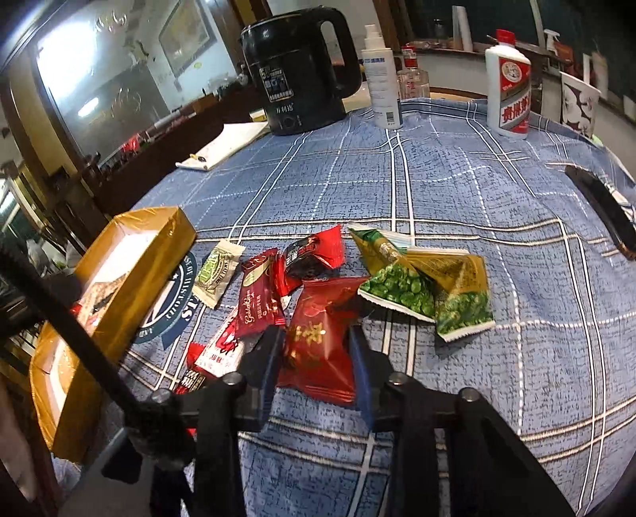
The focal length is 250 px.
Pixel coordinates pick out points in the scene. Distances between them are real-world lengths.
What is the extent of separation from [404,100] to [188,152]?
1275mm

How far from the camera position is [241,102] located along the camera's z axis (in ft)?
4.01

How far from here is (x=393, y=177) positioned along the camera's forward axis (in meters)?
0.23

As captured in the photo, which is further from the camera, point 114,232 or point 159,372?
point 114,232

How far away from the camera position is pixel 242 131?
18.39 inches

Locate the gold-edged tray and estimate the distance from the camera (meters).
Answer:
(135, 270), 0.181 meters

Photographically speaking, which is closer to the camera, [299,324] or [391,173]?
[299,324]

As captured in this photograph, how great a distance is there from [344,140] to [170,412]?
0.36 m

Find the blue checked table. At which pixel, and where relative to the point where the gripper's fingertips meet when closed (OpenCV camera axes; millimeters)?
(517, 199), offset (170, -96, 20)

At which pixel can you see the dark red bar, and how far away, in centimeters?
(258,294), 15.2 centimeters

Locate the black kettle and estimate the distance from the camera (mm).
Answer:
[302,67], 300 mm

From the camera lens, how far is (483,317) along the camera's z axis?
0.11 m

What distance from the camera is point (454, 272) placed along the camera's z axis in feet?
0.35

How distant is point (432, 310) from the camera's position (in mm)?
114

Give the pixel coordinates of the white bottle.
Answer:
[513, 83]

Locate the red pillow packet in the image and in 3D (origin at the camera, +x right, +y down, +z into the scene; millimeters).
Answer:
(318, 338), at (1, 31, 107)

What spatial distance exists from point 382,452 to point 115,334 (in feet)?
0.74

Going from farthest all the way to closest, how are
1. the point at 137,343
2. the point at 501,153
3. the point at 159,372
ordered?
the point at 501,153 > the point at 137,343 > the point at 159,372

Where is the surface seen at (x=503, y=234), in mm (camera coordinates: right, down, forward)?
(148, -27, 149)

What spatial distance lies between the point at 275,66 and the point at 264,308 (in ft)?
1.27

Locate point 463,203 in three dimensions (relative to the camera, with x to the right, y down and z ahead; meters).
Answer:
(0.131, -0.057, 0.182)

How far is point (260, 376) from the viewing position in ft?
0.27

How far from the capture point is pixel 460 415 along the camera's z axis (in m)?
0.06
